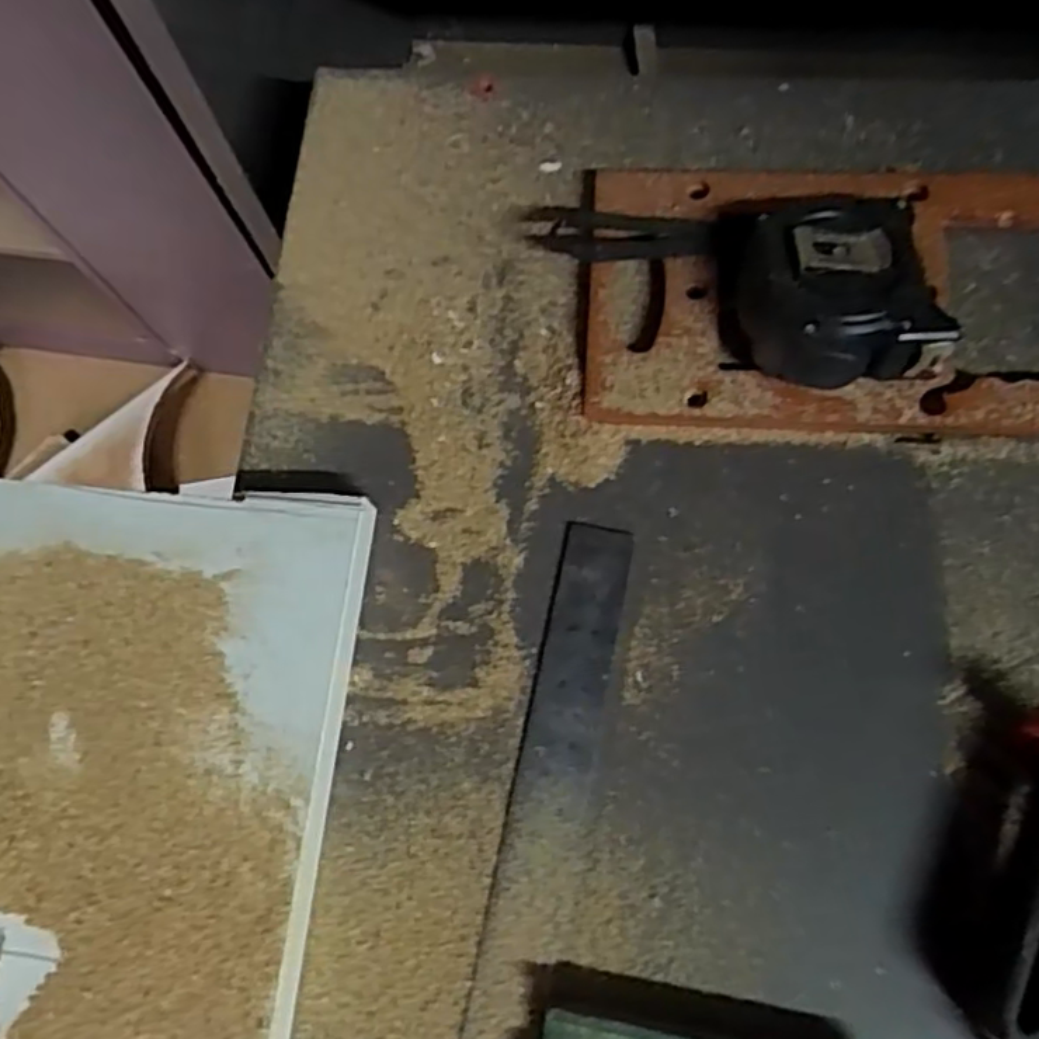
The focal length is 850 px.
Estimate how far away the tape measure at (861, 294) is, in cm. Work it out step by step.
Opposite edges: (736, 326), (960, 326)
Physical size ≈ 8.4 cm
Size in pixels = 960 - 736 = 224 px
Distance = focal length × physical size / size in pixels = 850 × 8.4 / 224 = 31.9 cm
